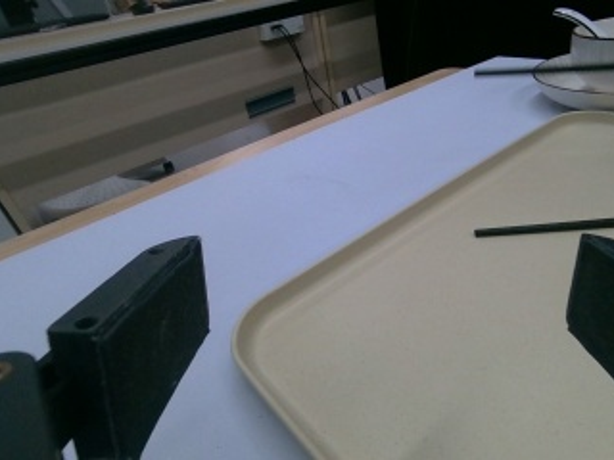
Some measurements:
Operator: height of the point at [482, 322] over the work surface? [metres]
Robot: 0.000
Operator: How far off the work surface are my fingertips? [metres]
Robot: 0.092
